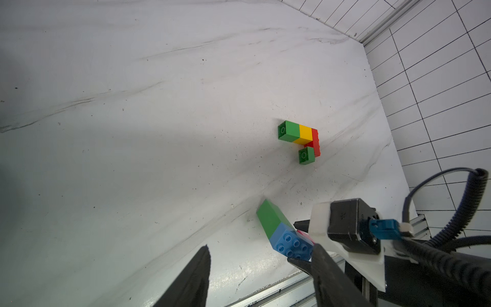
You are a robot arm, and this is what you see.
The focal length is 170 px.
From the end effector fingertips to the small green brick seen at (305, 154) it is 12.8 in.
Centering the tool tip on the green block seen at (289, 129) calls for a sideways translation of 3.0 in right.
To be level with the green block seen at (289, 129), the gripper must still advance 11.6 in.
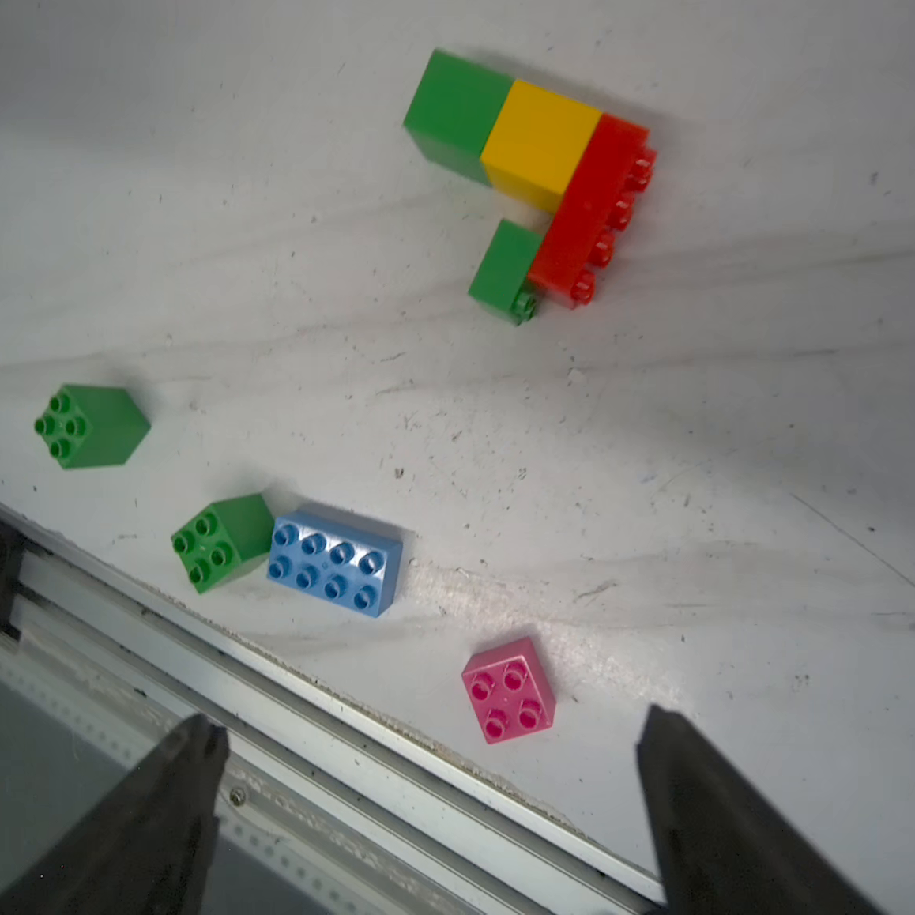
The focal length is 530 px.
From the end effector fingertips to the yellow cube seen at (540, 136) it is 8.1 in.
Centering the tool tip on the green cube seen at (461, 93) calls for a sideways translation of 0.4 in right.
To be level with the green cube seen at (461, 93), the gripper must still advance 7.7 in.
